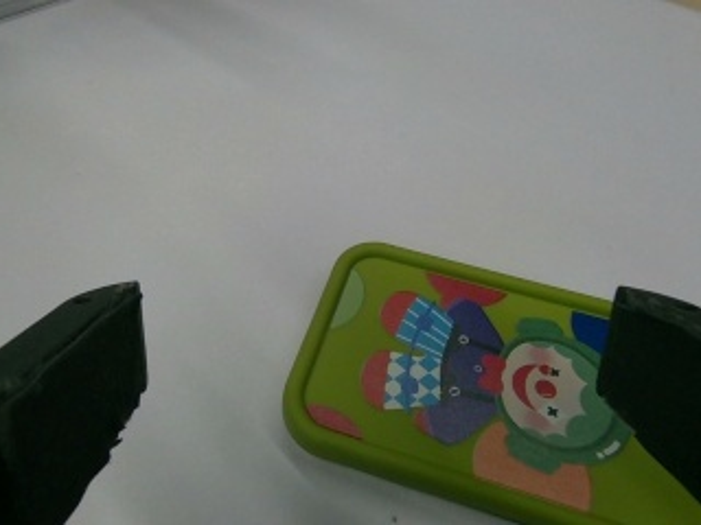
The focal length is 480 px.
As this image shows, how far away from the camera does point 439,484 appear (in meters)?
0.125

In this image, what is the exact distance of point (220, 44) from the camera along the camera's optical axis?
0.272m

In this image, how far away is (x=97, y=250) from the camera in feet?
0.584

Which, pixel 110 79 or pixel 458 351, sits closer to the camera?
pixel 458 351

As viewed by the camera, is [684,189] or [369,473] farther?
[684,189]

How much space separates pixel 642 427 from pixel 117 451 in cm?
13.0

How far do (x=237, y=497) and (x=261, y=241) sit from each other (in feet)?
0.299

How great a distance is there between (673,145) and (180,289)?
0.746 feet

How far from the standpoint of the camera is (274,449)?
13.6 centimetres

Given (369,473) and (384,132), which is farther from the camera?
(384,132)

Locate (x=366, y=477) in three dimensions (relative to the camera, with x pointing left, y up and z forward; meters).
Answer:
(-0.004, -0.060, 0.132)

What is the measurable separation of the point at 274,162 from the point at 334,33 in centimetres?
11.9

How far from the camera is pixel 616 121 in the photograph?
0.780 ft

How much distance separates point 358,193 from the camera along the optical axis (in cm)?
20.1

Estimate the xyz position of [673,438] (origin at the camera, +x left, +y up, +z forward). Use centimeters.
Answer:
(-5.1, -2.8, 7.8)

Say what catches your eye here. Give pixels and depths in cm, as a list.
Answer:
- green phone case (474,383): 13.9 cm

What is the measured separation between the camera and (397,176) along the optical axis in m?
0.208

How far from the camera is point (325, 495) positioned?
0.129 metres
